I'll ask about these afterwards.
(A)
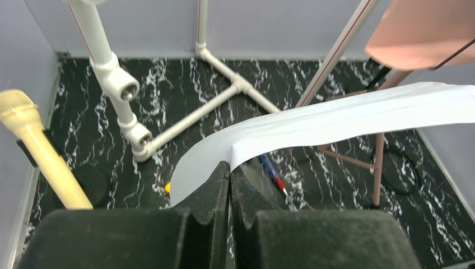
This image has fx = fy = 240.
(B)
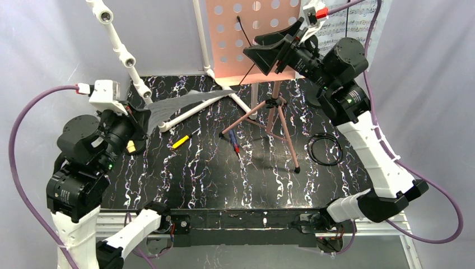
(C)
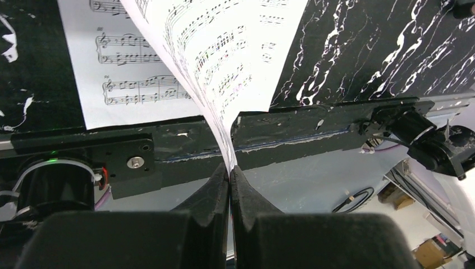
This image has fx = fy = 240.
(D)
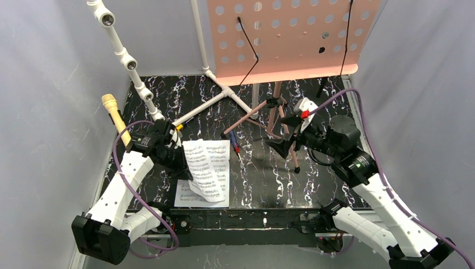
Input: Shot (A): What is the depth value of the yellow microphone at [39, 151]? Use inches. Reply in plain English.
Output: Somewhere near 14.0 inches.
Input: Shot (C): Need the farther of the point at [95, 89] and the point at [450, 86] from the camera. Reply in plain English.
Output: The point at [450, 86] is deeper.
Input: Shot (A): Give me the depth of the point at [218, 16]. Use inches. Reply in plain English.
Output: Around 28.1 inches.
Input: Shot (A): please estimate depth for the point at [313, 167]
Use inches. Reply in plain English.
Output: Looks like 26.4 inches.
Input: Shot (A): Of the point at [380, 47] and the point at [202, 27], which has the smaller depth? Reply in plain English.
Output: The point at [380, 47] sits closer.
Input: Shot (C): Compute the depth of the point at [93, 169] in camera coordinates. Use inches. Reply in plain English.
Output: Close to 10.7 inches.
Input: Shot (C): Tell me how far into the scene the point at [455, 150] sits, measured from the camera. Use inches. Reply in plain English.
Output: It's roughly 16.3 inches from the lens.
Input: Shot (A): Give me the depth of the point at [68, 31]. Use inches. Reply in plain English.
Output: Roughly 26.2 inches.
